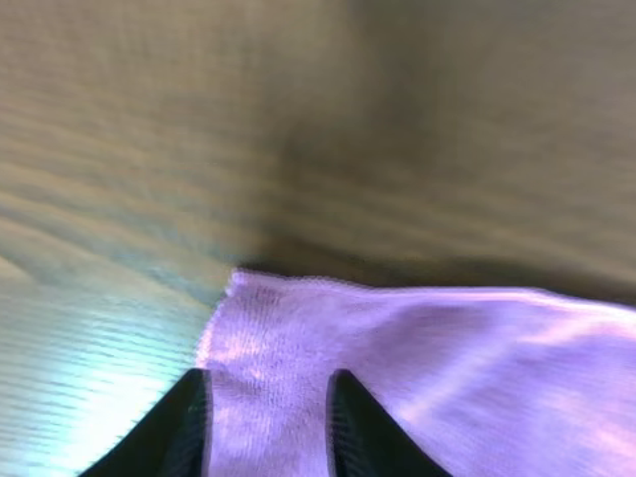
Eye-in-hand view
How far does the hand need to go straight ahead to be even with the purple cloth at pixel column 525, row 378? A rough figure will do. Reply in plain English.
Roughly 0.07 m ahead of the tips.
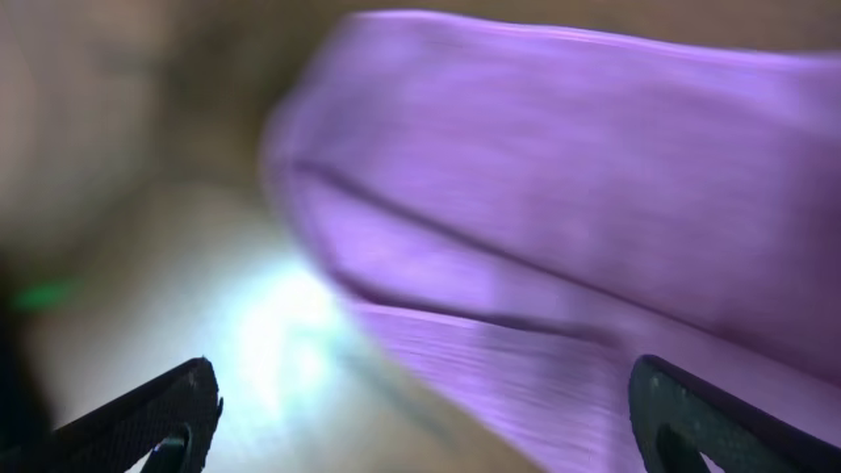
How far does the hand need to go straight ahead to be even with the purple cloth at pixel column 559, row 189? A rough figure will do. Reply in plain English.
Roughly 0.12 m ahead of the tips.
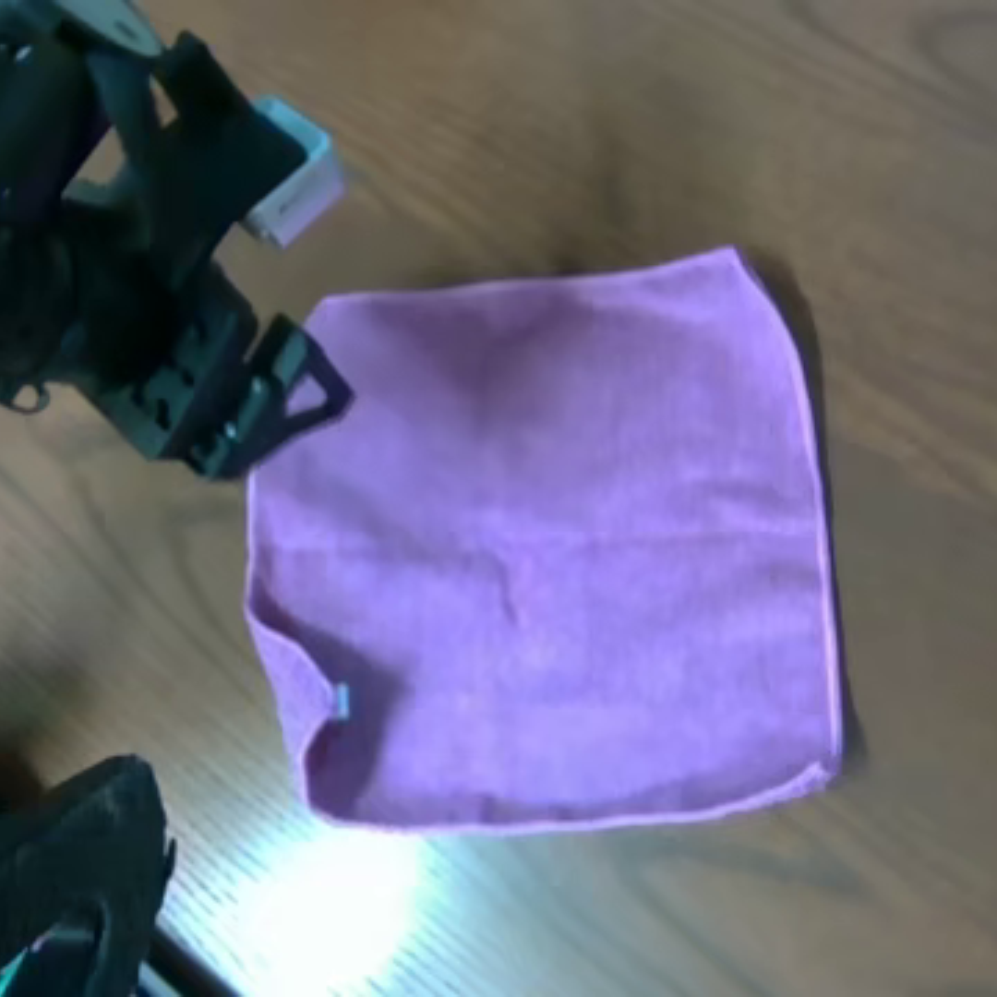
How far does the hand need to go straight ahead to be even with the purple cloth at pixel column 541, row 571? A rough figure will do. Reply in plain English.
Roughly 0.33 m ahead of the tips.
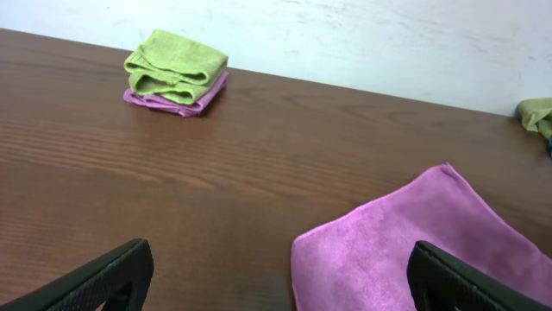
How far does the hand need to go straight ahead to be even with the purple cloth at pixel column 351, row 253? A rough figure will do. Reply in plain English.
Roughly 0.14 m ahead of the tips.
